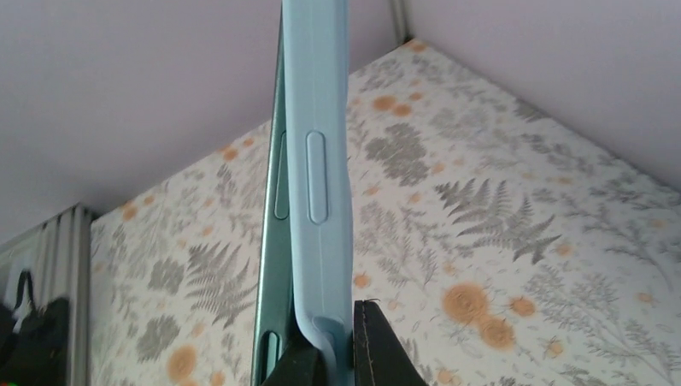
How far away from the viewer does the pinched blue case at x=319, y=157 sit? Use cm. Round it. Write numbers in words.

Seven centimetres

depth of the point at x=334, y=56
Use cm. Round it. Write numbers in words.

Seven centimetres

I'm trying to tell which is farther from the camera, the point at x=325, y=278 or the point at x=181, y=239.

The point at x=181, y=239

Compare the depth of the point at x=411, y=103 and the point at x=669, y=76; which is closer to the camera?

The point at x=669, y=76

what depth is the point at x=81, y=157 at
Use cm. Round it. Write numbers in words.

Sixty-four centimetres

depth of the point at x=539, y=74
Use cm. Round it. Write numbers in words.

Fifty centimetres

How far are the point at x=669, y=76 and the pinched blue case at x=319, y=157 from each other? Use cm. Round it. Write numbers in words.

Forty-five centimetres

